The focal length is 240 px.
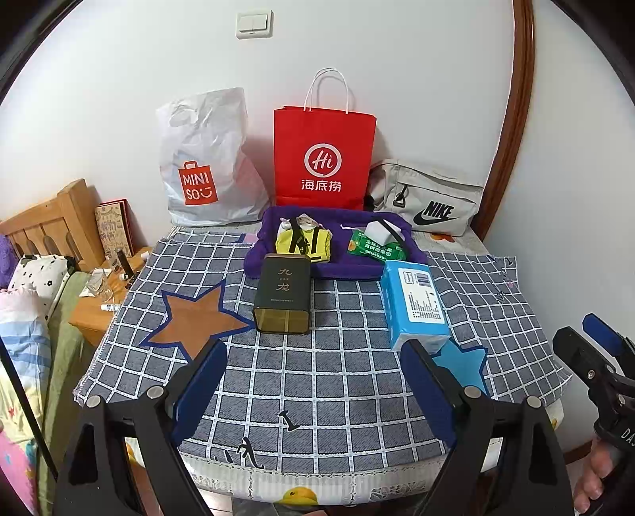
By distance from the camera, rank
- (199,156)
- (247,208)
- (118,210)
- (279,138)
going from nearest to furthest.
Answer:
(199,156) < (279,138) < (247,208) < (118,210)

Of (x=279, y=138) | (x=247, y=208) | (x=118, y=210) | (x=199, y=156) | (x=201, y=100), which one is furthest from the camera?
(x=118, y=210)

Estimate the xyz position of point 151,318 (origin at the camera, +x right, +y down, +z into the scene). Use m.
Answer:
(-0.281, 0.074, 0.351)

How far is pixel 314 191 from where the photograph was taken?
0.578m

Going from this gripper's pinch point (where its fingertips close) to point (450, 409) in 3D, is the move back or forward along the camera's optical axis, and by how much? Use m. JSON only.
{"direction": "back", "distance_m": 0.067}

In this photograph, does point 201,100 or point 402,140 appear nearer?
point 201,100

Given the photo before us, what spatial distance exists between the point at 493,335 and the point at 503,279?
0.736 ft

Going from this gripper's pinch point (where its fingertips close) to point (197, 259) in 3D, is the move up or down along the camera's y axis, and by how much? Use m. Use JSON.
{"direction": "up", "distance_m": 0.070}

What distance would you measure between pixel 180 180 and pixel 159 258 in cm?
18.0

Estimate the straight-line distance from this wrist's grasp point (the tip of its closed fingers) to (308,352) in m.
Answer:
0.235

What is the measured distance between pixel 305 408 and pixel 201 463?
6.24 inches

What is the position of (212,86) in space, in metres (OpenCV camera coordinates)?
(-0.266, -0.496, 0.454)

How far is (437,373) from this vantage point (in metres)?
0.082

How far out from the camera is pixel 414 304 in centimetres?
35.6

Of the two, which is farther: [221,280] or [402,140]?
[402,140]

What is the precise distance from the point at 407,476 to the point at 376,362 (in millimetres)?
181

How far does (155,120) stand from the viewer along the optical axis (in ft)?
1.593

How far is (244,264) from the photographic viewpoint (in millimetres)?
434

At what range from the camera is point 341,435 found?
0.860 feet

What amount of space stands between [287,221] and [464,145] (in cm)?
62.1

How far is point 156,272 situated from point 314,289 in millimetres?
331

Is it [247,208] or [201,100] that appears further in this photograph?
[247,208]

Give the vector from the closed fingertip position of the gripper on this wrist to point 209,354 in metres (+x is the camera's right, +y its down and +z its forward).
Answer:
(-0.044, -0.001, -0.036)

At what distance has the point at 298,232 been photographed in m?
0.489

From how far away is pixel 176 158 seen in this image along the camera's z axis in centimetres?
41.6

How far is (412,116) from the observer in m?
0.538

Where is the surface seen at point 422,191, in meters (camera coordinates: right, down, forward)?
(0.280, -0.219, 0.560)
